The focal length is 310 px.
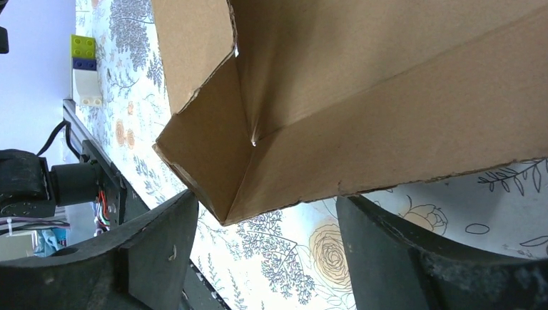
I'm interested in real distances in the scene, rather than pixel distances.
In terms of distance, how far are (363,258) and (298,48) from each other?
0.123 m

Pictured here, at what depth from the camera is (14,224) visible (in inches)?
25.46

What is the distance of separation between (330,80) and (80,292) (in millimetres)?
144

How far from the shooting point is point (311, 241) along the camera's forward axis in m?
0.187

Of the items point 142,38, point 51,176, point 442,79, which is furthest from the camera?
point 51,176

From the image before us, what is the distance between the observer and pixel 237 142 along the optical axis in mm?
177

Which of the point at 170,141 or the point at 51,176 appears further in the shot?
the point at 51,176

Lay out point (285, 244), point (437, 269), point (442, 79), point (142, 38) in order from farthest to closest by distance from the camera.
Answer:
1. point (142, 38)
2. point (285, 244)
3. point (442, 79)
4. point (437, 269)

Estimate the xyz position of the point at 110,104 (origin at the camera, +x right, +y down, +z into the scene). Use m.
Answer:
(-0.237, -0.073, 0.441)

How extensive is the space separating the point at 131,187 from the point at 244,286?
0.240m

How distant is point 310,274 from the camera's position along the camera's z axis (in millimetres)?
190

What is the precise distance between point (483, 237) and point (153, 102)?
313 millimetres

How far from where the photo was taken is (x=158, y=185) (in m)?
0.340

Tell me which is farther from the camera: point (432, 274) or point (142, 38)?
point (142, 38)

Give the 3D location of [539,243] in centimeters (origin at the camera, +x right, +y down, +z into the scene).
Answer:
(9.5, 3.2, 11.1)

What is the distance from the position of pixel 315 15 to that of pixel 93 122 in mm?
474

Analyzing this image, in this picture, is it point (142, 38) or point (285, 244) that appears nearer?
point (285, 244)

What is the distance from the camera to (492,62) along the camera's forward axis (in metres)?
0.108

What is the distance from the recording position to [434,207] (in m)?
0.135

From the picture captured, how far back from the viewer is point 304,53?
17.6 centimetres

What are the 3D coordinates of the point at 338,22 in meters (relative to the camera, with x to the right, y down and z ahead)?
(0.033, -0.069, 0.160)

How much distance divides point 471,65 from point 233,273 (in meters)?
0.215

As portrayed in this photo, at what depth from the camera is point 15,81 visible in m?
0.600
